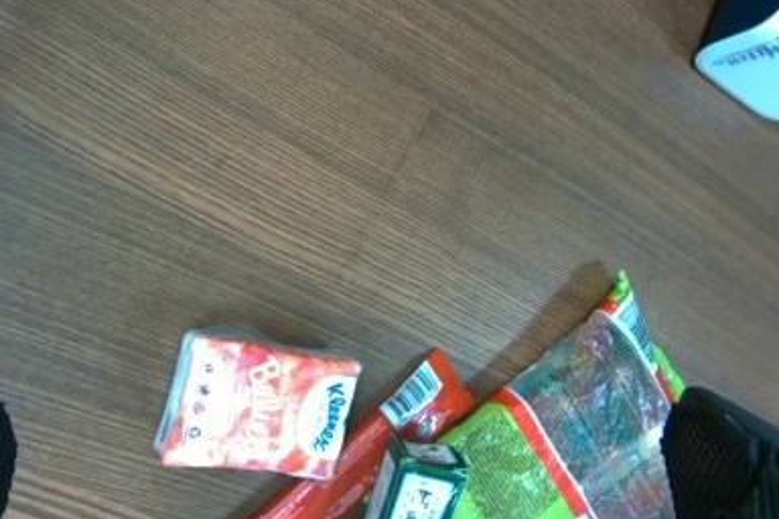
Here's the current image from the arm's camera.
camera to the red packet near (262, 396) distance pls
[A] 82.5 cm [B] 38.3 cm [C] 26.1 cm [D] 56.2 cm
[C] 26.1 cm
I'm curious how long the red packet near (262, 396) is.
[A] 7.2 cm [B] 5.1 cm [C] 3.7 cm [D] 10.2 cm
[A] 7.2 cm
What's the grasp width for the red packet near (262, 396)?
[A] 45.0 cm [B] 10.2 cm [C] 4.9 cm [D] 21.4 cm
[C] 4.9 cm
